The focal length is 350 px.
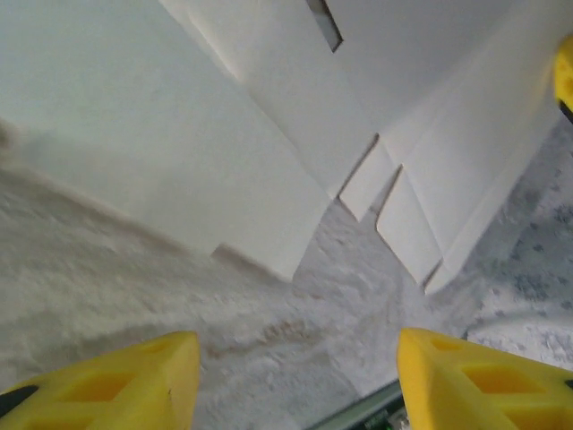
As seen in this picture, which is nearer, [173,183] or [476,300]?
[173,183]

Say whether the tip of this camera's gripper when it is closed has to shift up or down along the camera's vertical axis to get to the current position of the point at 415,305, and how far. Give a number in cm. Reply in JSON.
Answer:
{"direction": "down", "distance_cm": 3.2}

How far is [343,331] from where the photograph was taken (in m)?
0.19

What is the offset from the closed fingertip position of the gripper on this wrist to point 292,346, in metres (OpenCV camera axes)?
(-0.001, 0.025, 0.067)

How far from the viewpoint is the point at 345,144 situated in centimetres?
12.2

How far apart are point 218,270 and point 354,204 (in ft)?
0.21

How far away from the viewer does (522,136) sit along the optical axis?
0.26 metres

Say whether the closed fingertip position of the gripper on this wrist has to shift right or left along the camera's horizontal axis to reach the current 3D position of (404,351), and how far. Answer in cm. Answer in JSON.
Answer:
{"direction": "right", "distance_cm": 2.7}

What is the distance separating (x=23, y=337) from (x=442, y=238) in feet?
0.76

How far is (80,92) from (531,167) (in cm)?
37.3

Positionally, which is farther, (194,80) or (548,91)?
(548,91)

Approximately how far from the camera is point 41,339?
0.260 ft

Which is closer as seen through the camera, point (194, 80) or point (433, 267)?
point (194, 80)

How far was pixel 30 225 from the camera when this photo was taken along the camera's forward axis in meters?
0.07

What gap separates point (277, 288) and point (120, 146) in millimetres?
79

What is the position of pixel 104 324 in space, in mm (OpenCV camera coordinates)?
(-47, 28, 89)

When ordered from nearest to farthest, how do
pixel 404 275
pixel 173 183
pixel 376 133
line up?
pixel 173 183 → pixel 376 133 → pixel 404 275

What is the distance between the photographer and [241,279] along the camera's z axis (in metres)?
0.12

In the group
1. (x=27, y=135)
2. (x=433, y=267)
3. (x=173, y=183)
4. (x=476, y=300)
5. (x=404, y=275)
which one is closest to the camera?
(x=27, y=135)

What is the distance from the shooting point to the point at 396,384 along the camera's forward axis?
0.33 m

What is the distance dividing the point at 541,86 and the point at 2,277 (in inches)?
12.14

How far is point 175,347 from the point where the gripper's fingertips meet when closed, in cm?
3.1

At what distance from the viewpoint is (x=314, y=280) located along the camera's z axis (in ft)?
0.49

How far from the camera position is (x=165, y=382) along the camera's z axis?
0.235 feet

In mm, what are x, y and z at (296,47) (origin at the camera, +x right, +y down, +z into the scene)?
(2, -44, 91)

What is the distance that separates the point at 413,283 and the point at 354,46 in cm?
17.4

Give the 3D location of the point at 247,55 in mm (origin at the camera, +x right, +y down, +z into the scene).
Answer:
(-10, -38, 83)
